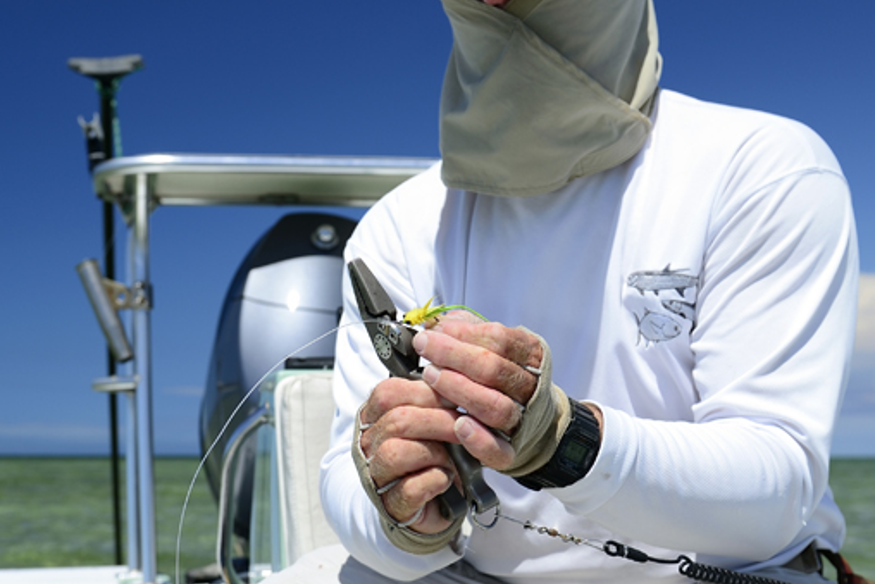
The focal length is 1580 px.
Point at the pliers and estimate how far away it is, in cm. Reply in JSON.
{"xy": [410, 367], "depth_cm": 130.8}
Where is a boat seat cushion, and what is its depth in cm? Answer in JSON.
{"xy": [304, 459], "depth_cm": 204.8}
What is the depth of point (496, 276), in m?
1.540
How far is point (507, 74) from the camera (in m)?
1.479
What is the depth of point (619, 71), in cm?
149.1
